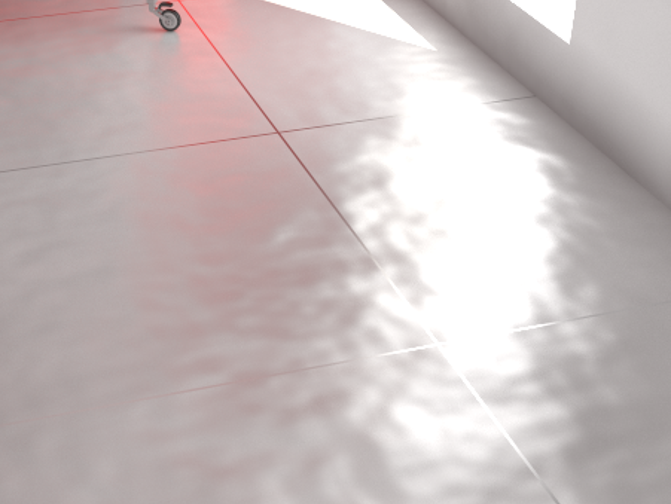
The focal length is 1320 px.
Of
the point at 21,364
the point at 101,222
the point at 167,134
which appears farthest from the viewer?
the point at 167,134

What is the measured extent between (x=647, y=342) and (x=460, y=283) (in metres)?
0.61

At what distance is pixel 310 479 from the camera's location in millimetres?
3421

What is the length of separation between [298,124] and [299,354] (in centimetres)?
156

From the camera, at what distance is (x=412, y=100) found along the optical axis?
215 inches

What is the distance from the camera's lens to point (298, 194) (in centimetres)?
474

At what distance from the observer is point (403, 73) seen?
18.6 feet

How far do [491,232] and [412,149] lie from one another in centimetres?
66

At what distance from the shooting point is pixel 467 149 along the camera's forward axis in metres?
5.09

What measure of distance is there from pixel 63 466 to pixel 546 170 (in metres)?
2.31

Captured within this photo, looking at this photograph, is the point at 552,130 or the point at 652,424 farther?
the point at 552,130

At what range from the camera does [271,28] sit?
608cm

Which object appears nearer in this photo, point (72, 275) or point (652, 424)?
point (652, 424)

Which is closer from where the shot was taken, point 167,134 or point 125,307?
point 125,307

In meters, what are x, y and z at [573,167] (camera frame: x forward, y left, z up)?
(4.99, -0.87, 0.31)

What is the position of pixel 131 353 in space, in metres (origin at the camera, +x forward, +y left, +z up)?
(3.87, 0.60, -0.30)

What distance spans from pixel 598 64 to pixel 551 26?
41 centimetres

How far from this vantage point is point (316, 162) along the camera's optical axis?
195 inches

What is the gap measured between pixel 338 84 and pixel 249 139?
2.08 ft

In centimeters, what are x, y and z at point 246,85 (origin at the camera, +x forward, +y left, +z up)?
(554, 38, 69)

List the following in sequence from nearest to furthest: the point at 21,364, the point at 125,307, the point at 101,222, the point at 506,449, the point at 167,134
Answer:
the point at 506,449, the point at 21,364, the point at 125,307, the point at 101,222, the point at 167,134

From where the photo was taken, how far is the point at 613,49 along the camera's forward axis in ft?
16.1

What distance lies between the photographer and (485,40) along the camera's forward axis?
19.2 feet
